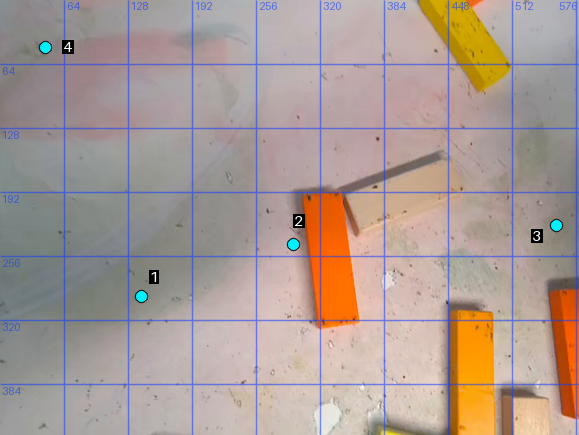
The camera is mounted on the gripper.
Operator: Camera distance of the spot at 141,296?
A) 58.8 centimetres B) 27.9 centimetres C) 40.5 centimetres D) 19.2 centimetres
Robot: B)
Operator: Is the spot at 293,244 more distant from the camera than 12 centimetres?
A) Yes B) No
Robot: A)
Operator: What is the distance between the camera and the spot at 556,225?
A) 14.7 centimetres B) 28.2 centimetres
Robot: B)
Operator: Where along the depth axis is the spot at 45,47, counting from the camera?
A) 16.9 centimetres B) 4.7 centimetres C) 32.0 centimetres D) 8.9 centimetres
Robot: C)
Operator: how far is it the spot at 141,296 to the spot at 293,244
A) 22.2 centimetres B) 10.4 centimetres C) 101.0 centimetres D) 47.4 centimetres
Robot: B)
